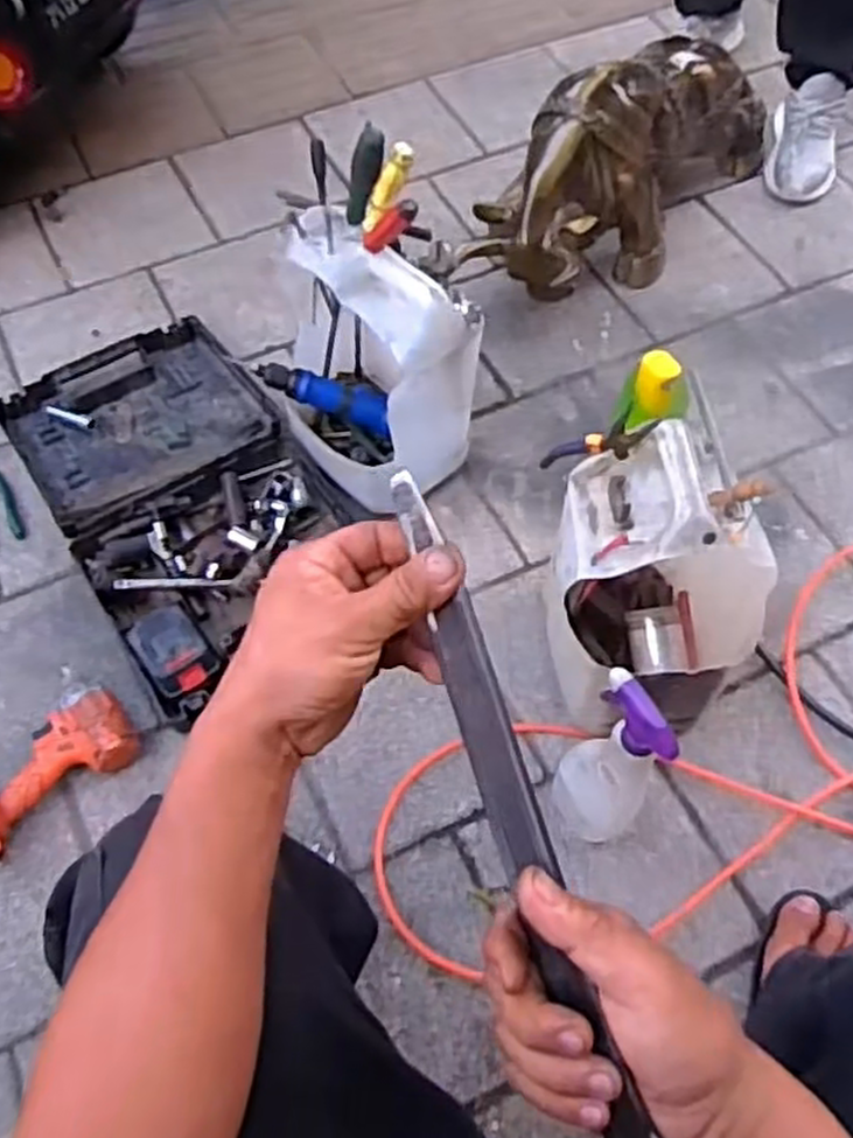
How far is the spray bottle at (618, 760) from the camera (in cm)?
90.3
